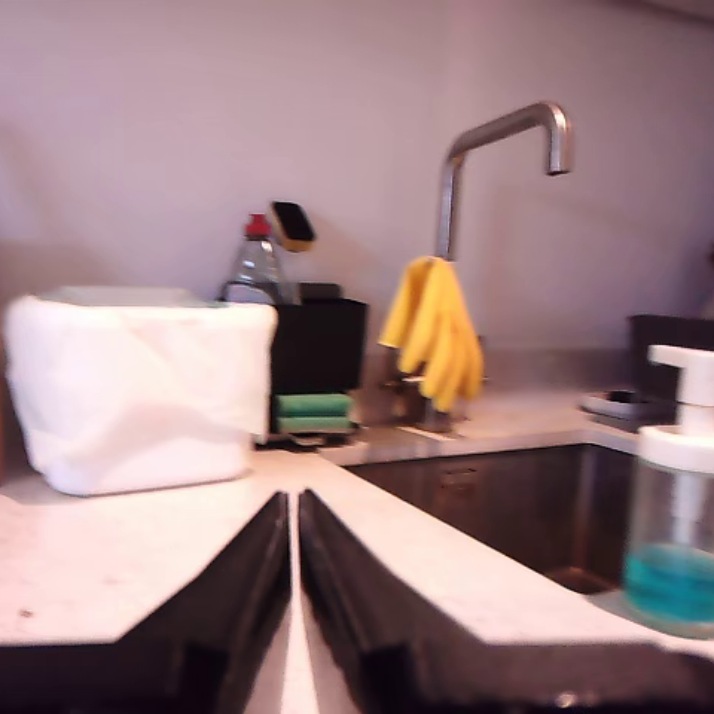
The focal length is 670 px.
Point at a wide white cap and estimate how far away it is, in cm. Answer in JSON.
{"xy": [692, 445], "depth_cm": 38.0}
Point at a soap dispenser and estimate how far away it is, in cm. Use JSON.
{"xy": [682, 549], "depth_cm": 38.4}
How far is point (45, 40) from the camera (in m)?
0.71
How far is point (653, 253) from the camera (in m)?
1.21
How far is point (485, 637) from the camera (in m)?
0.34
